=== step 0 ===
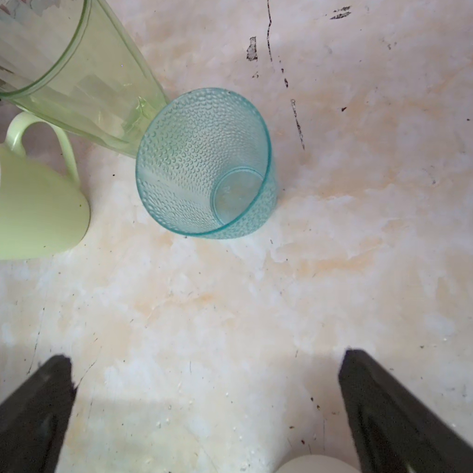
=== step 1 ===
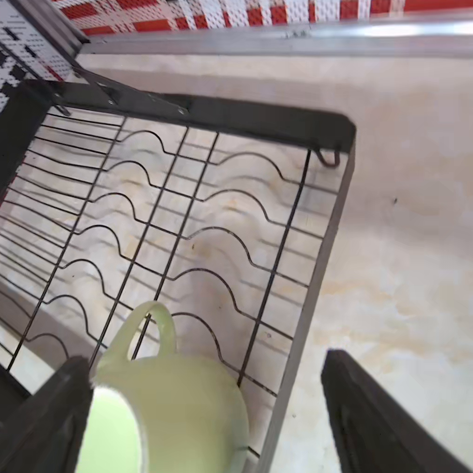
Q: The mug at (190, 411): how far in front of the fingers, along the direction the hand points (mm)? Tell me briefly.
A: Roughly 38 millimetres ahead of the tips.
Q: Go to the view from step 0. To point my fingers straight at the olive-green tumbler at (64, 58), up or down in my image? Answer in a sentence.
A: Nudge it up.
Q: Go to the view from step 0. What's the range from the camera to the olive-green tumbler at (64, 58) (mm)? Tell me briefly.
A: Maybe 162 millimetres.
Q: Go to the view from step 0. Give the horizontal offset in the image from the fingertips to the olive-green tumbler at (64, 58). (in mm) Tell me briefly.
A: About 74 millimetres to the left, I think.
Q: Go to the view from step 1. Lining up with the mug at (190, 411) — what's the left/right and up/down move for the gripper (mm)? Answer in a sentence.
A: Move the gripper 8 millimetres to the left and 77 millimetres down.
